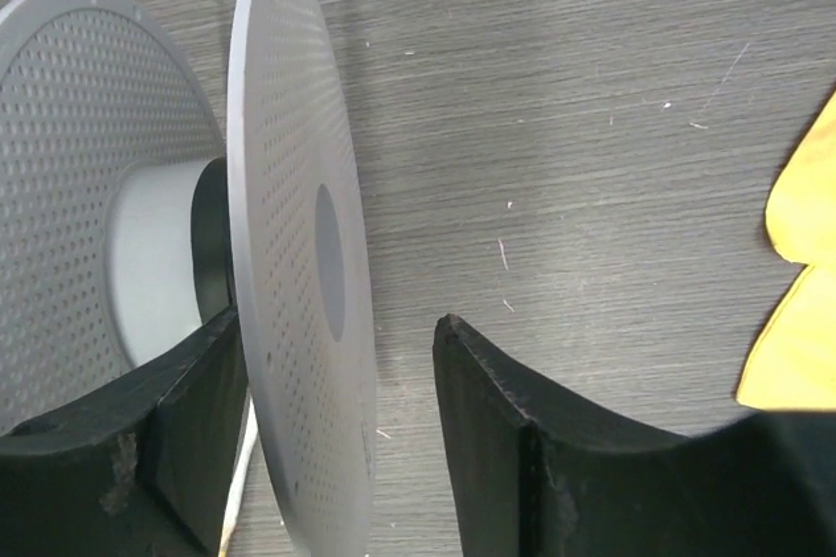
**Is the gripper's left side, from the camera's view, the side facing the pale grey two-disc spool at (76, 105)?
A. no
B. yes**
B

**Someone directly in front of the camera, looking back at it, wants to face the pale grey two-disc spool. Should they turn right or left?
A. right
B. left**
A

**If someone accidentally deleted half the image and the part of the yellow cloth at (835, 352) survived, which half went, left or right?
A. left
B. right**
A

